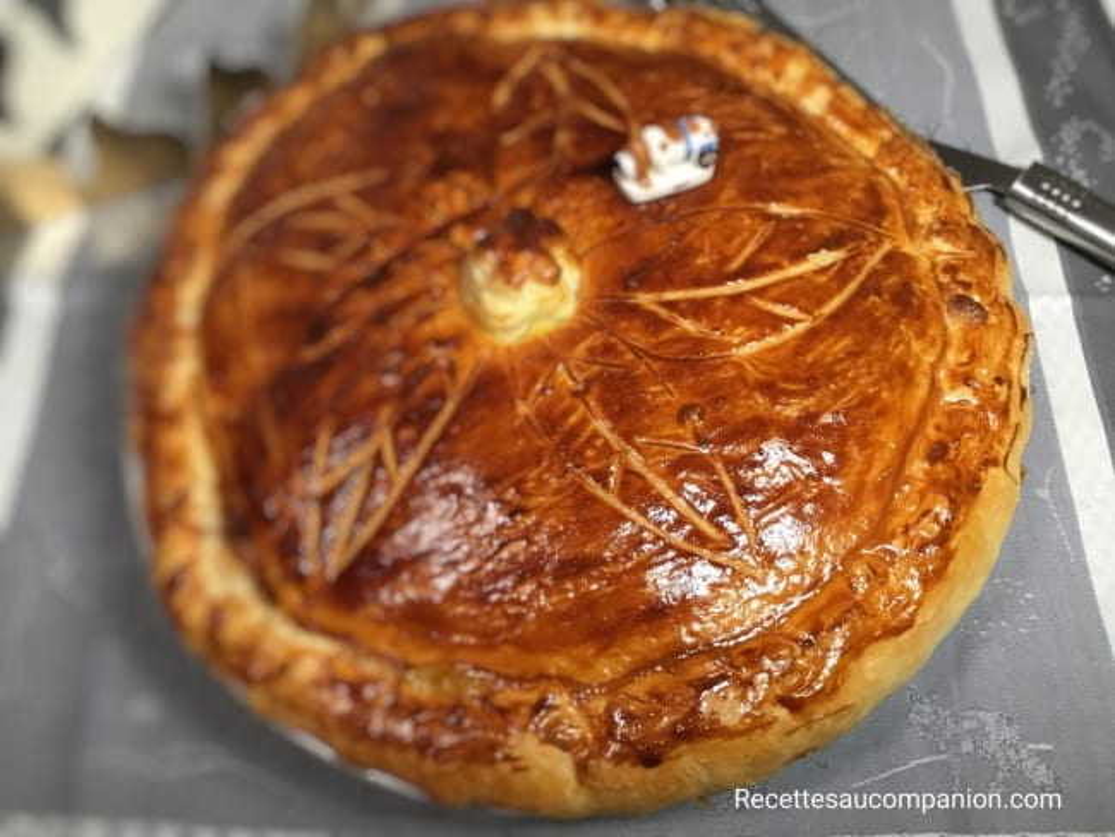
Question: Work out how far the small white figurine located at x=668, y=158 is from the camera's viewpoint.
(A) 0.221 metres (B) 0.442 metres
Answer: (B)

Question: Work out how far the pastry center knob located at x=520, y=278 is from the camera's viewpoint.
(A) 0.435 metres (B) 0.279 metres
Answer: (A)

Question: Work out how far point x=1023, y=237 is from the camera's viewpoint.
(A) 0.448 metres (B) 0.735 metres
Answer: (A)

Question: Work out how far point x=987, y=31 is from the camera's viewpoint.
(A) 2.385 metres (B) 5.199 metres (C) 1.094 metres (D) 0.502 metres
Answer: (D)

